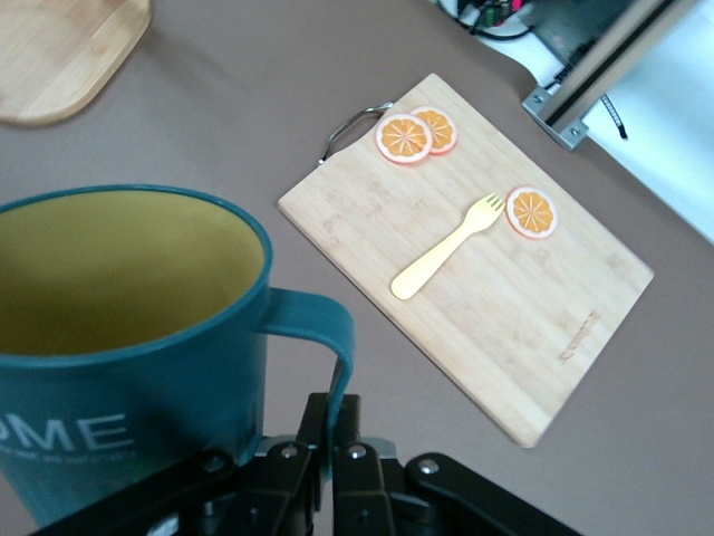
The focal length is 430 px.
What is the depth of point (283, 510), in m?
0.088
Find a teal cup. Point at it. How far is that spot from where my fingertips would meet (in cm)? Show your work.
Where the fingertips would meet: pixel (333, 436), depth ≈ 16.4 cm
Teal cup: pixel (140, 306), depth ≈ 14.5 cm
Ahead = object depth - fingertip depth = 14.5 - 16.4 = -1.9 cm
Right of the fingertips ≈ -6.4 cm
Down from the fingertips ≈ -5.1 cm
Straight-line distance = √(ahead² + right² + down²) = √((-1.9)² + (-6.4)² + (-5.1)²) = 8.4 cm
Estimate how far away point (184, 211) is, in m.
0.132
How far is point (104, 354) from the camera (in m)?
0.084
